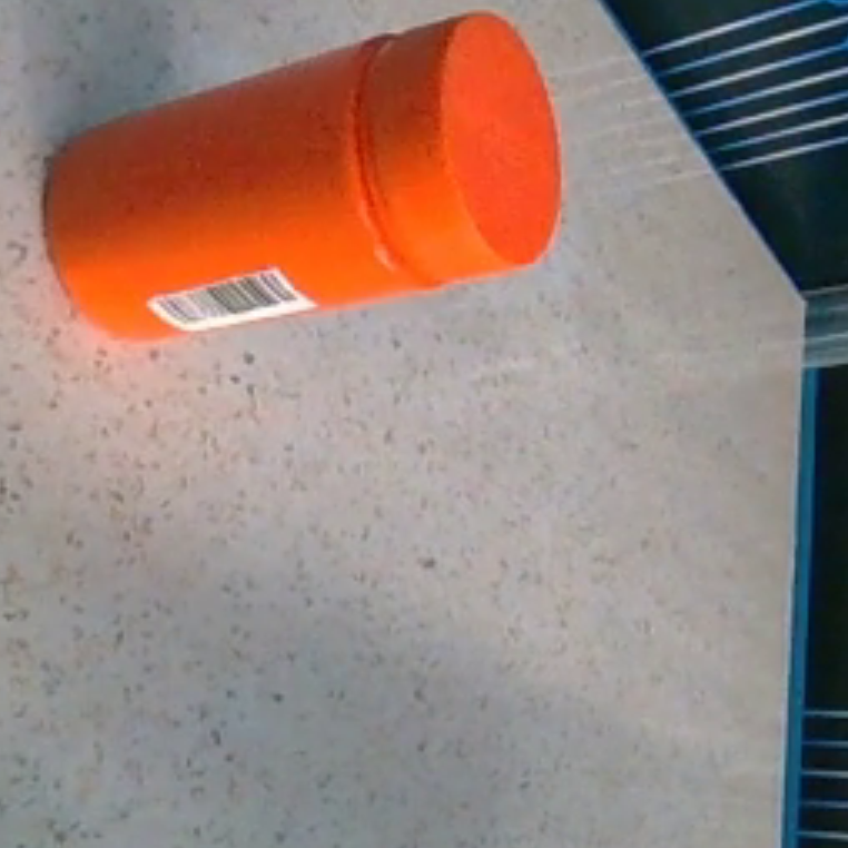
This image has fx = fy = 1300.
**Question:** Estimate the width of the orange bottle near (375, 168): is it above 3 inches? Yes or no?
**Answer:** no

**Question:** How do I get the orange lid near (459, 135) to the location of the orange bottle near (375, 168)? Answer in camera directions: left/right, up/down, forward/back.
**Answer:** left by 0.6 inches, down by 0.2 inches, forward by 0.2 inches

